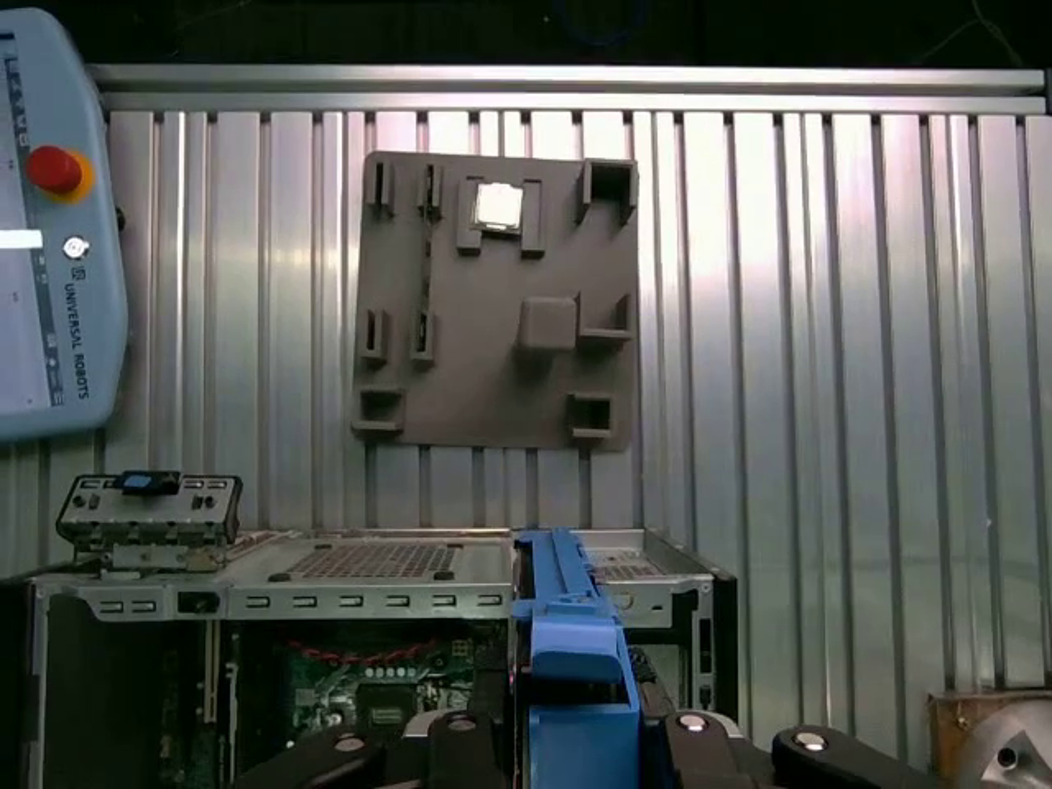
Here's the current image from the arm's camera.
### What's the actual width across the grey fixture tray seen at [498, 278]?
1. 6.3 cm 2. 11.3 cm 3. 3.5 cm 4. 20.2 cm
4. 20.2 cm

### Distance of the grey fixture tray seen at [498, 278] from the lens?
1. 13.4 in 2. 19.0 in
2. 19.0 in

